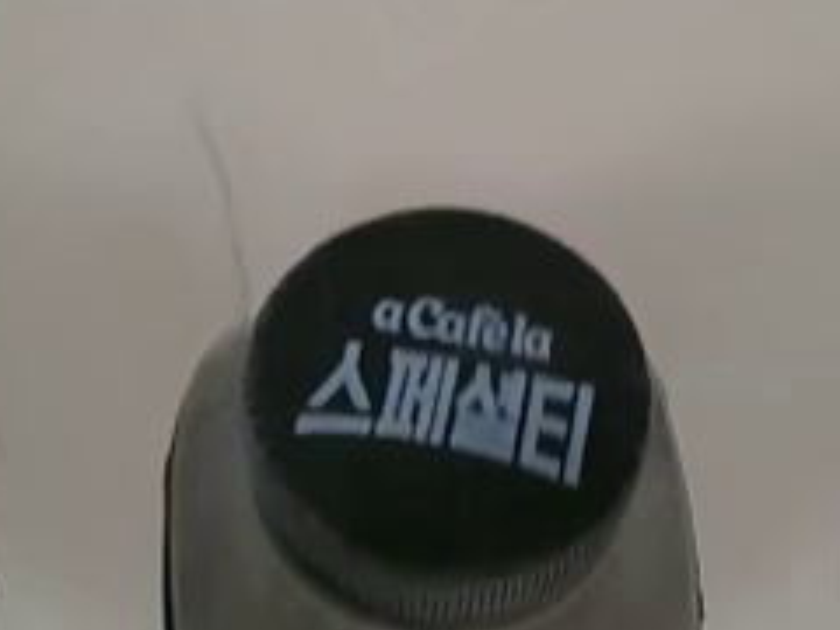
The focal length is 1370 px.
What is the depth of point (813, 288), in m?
0.319
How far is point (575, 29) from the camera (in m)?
0.347
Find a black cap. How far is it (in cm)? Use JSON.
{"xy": [442, 365], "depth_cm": 12.7}
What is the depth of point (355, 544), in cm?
12.2
